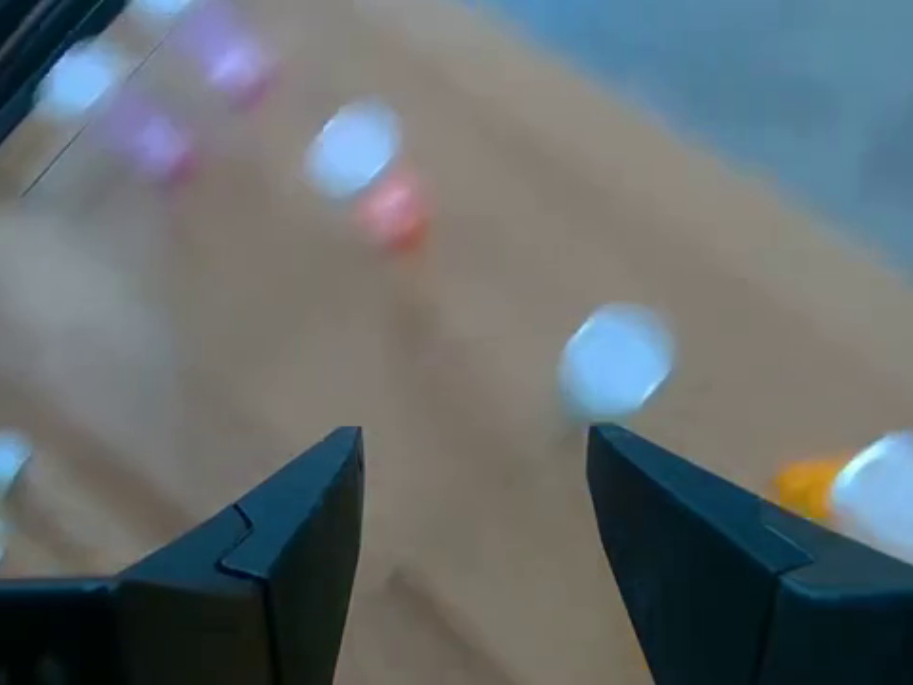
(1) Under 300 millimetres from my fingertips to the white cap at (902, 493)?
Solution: Yes.
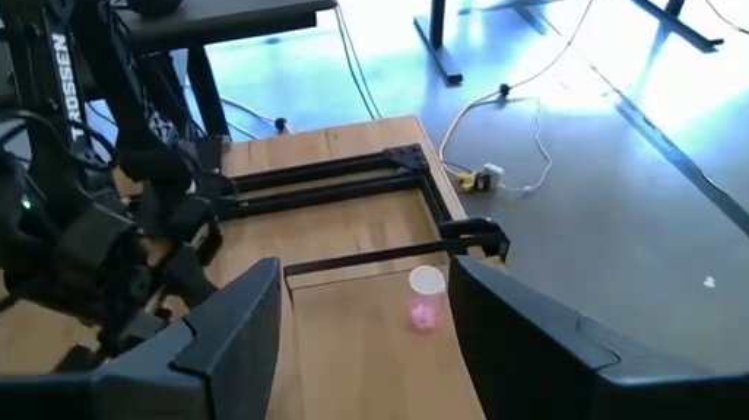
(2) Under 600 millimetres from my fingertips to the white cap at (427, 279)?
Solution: Yes.
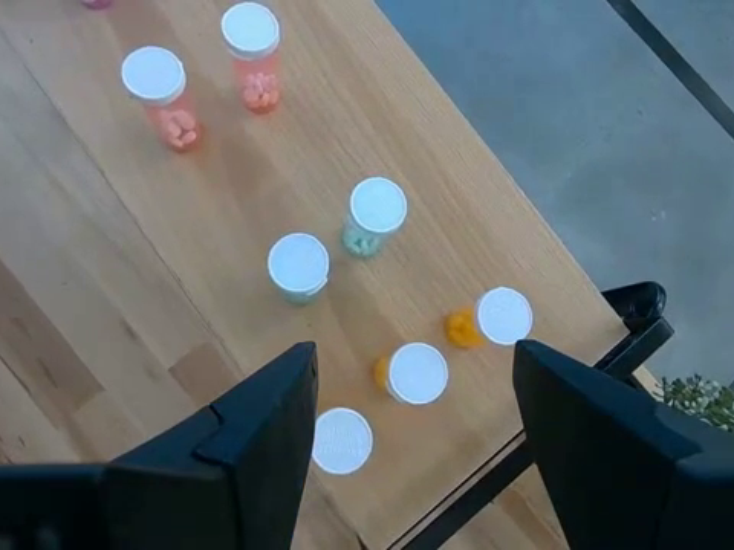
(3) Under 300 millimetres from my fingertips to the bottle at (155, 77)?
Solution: Yes.
